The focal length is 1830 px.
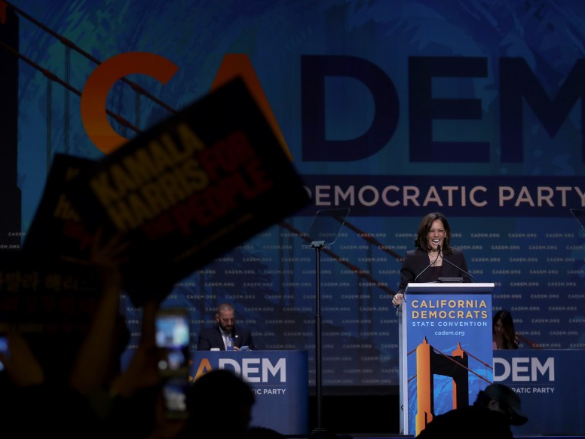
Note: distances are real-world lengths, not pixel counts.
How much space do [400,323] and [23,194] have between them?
6.74 m

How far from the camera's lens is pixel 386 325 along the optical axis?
1704 centimetres

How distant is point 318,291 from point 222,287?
436 centimetres

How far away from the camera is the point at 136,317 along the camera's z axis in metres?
16.9

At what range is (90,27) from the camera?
17052 mm

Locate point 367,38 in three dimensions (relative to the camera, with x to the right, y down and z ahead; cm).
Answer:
(72, -173, 1744)

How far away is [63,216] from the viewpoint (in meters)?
3.40

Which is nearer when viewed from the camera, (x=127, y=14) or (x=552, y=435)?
(x=552, y=435)

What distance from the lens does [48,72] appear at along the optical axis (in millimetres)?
16893

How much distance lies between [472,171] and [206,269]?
2747mm

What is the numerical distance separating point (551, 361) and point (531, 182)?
546 centimetres

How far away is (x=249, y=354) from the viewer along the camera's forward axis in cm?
1231

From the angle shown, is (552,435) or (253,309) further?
(253,309)

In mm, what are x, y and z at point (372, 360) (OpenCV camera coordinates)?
(738, 1305, 16958)

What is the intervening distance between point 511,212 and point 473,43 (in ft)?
5.49

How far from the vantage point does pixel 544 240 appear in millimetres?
17420

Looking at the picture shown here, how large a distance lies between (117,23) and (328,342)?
3586mm

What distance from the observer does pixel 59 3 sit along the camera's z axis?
55.9 ft

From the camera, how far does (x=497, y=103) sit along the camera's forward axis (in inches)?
693

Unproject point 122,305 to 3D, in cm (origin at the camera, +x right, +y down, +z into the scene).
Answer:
(-154, 77, 1651)
